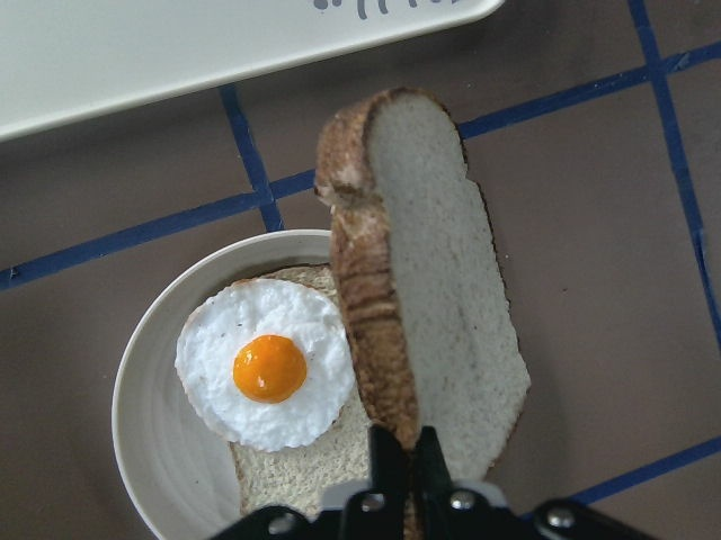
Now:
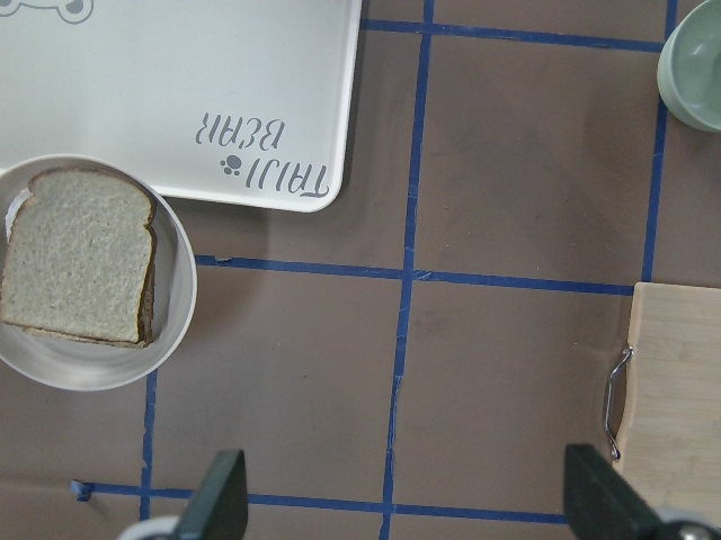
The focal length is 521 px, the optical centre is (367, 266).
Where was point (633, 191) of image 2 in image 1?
out of view
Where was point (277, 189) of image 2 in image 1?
[413, 5]
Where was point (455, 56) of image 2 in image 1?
out of view
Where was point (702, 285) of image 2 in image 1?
out of view
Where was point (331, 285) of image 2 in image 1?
[551, 130]
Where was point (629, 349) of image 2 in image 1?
out of view
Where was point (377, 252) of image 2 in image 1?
[600, 51]
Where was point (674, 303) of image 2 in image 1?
out of view
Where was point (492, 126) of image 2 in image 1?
out of view
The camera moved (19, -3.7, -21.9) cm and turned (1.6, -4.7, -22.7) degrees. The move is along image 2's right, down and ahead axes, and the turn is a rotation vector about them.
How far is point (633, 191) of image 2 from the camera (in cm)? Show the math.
In image 1: out of view, so can't triangulate
Depth ≈ 51.6 cm
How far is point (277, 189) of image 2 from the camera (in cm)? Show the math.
In image 1: (413, 5)
Lens distortion: small
With the camera's turn undone = (413, 5) rotated by (-1.6, 4.7, 22.7) degrees = (550, 64)
Disparity in x = 550 − 277 = 273 px
Pixels from centre = 550 − 367 = 183 px
Depth = (focal length × move right − pixels from centre × move ahead) / disparity = (521 × 19 − 183 × (-21.9)) / 273 = (9899 − (-4007.7)) / 273 = 13906.7 / 273 = 50.9 cm
